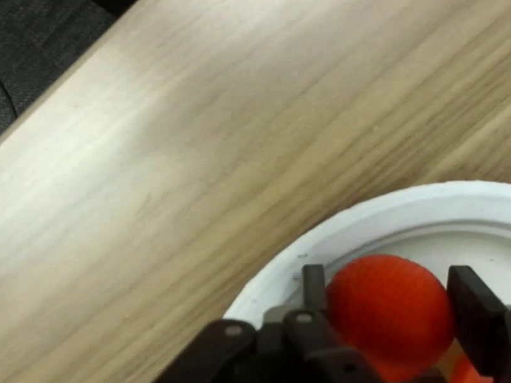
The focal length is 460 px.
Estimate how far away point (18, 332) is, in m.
0.20
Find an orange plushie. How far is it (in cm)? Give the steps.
Position in the image: (390, 316)
Opposite edges: (345, 265), (441, 358)
Size in pixels = √((441 - 345)² + (358 - 265)²) = 134 px
Actual size ≈ 4.4 cm
Distance from the camera = focal length · actual size / size in pixels = 460 · 4.4 / 134 = 15.1 cm
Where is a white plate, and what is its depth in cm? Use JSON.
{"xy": [466, 202], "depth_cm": 17.9}
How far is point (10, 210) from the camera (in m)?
0.18
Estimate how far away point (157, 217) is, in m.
0.19
